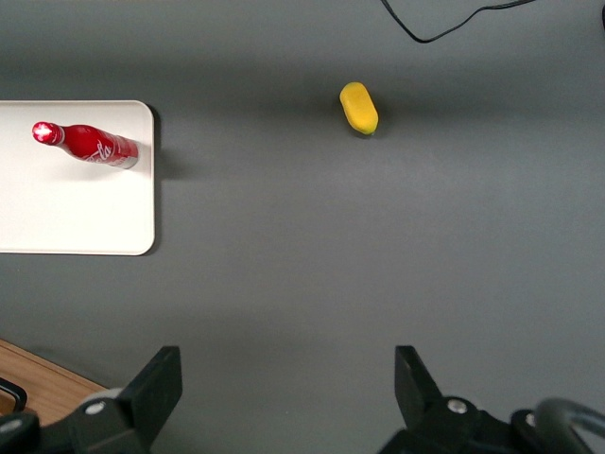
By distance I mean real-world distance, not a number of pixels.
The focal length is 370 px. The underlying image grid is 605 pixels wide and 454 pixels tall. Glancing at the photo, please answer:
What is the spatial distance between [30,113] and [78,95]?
95mm

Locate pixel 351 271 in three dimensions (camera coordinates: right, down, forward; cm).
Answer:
(7.5, 7.6, 62.6)

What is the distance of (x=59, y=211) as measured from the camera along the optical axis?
64.3 cm

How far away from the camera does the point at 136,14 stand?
62.0cm

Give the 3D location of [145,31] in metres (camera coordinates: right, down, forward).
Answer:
(-0.279, -0.337, 0.621)

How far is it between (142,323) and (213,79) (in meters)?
0.45

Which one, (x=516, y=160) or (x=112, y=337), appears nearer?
(x=516, y=160)

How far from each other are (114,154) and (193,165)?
122 millimetres

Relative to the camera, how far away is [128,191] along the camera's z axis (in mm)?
635

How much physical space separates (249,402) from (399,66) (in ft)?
2.09

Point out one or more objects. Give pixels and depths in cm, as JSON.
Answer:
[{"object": "tray", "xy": [76, 208], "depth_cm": 64.1}]

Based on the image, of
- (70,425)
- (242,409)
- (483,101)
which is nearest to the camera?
(70,425)

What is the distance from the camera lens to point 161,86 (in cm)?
62.5

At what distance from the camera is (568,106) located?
59.6 cm

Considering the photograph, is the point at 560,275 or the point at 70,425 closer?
the point at 70,425

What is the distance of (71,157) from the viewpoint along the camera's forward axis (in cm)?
63.8

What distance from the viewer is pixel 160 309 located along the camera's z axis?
2.114 feet

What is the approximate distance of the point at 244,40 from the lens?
614mm
